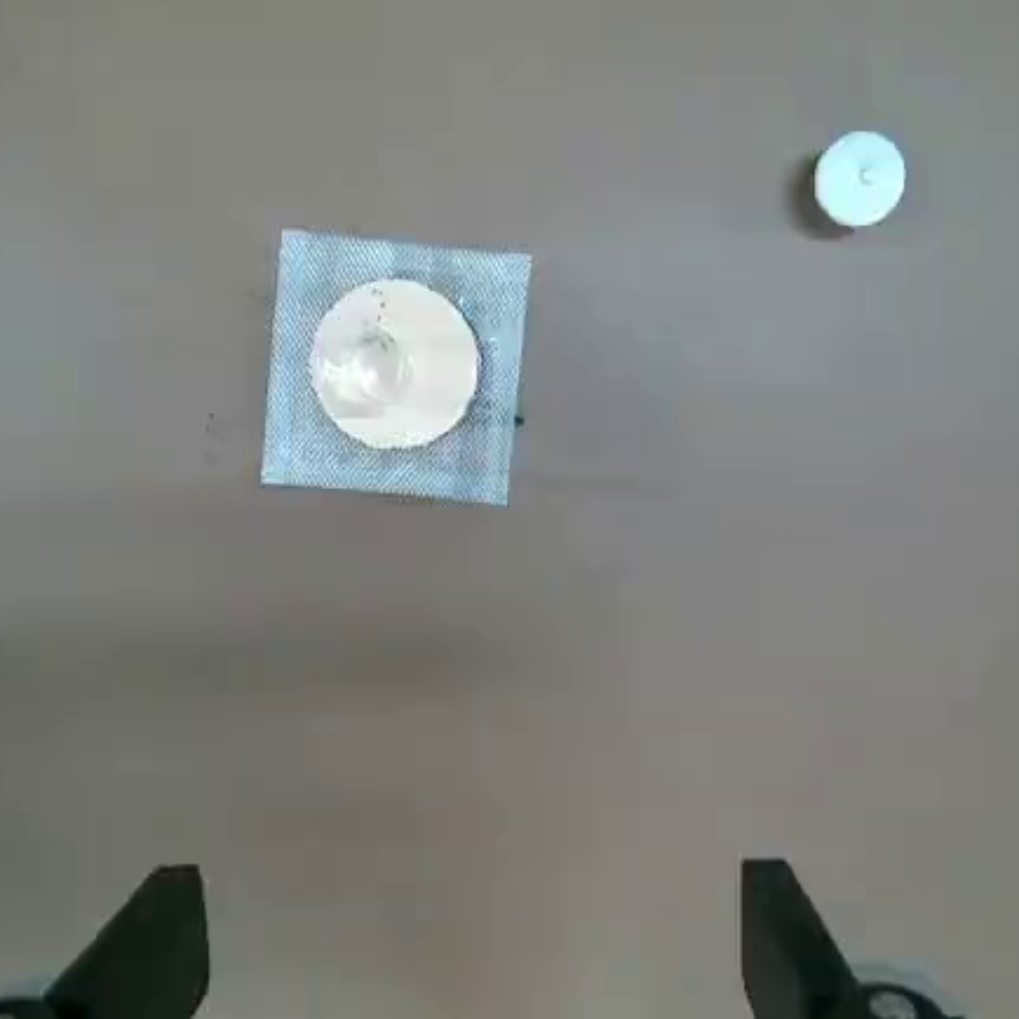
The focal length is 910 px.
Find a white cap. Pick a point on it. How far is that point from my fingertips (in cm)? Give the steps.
Where the fingertips would meet: pixel (481, 867), depth ≈ 15.6 cm
White cap: pixel (860, 174), depth ≈ 51.9 cm
Ahead = object depth − fingertip depth = 51.9 − 15.6 = 36.3 cm
Right of the fingertips ≈ 19.7 cm
Down from the fingertips ≈ -26.9 cm
Straight-line distance = √(ahead² + right² + down²) = √(36.3² + 19.7² + (-26.9)²) = 49.3 cm
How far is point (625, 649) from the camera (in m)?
0.608
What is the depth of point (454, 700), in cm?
61.7
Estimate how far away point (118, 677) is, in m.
0.619
